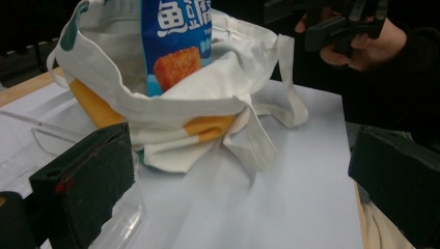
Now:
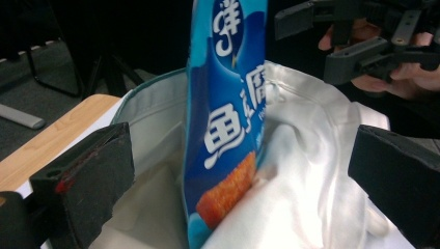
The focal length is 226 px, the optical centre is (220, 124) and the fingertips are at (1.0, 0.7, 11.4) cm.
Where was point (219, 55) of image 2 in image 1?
out of view
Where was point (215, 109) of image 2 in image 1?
[165, 2]
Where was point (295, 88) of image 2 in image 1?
[244, 35]
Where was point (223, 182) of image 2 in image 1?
[172, 55]
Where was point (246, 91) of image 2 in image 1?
[191, 4]
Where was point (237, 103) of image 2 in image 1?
[181, 3]
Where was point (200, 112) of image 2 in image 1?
out of view
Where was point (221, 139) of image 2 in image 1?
[170, 23]
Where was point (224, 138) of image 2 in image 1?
[172, 23]
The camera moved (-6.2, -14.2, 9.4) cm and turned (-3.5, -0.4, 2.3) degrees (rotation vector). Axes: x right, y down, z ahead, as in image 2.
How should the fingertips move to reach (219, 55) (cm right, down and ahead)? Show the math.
Same point in image 1: out of view, so can't triangulate
Depth ≈ 13.7 cm
Right of the camera = (x - centre x) * depth / focal length = (219 - 220) * 13.7 / 226 = -0.1 cm
Down from the camera = (y - centre y) * depth / focal length = (55 - 124) * 13.7 / 226 = -4.2 cm
From the fingertips = (right, down, depth) - fingertips = (-0.1, -4.2, 13.7) - (1.0, 0.7, 11.4) = (-1.1, -4.9, 2.3) cm
Between the fingers? no
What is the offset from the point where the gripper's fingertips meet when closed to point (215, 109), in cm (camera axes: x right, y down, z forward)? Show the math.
Same point in image 1: (165, 2)
Lens distortion: small
Corrected for the turn = (165, 2) rotated by (3.5, 0.4, -2.3) degrees = (159, -14)
Shift in y = -14 - 109 = -123 px
Pixels from centre = -14 - 124 = -138 px
Depth = (focal length * move down - pixels from centre * move ahead) / shift = (226 * (-14.2) - (-138) * 9.4) / (-123) = (-3209.2 - (-1297.2)) / (-123) = -1912 / (-123) = 15.5 cm
Right of the camera = (x - centre x) * depth / focal length = (215 - 220) * 15.5 / 226 = -0.3 cm
Down from the camera = (y - centre y) * depth / focal length = (109 - 124) * 15.5 / 226 = -1.0 cm
From the fingertips = (right, down, depth) - fingertips = (-0.3, -1.0, 15.5) - (1.0, 0.7, 11.4) = (-1.3, -1.7, 4.1) cm
Between the fingers? no
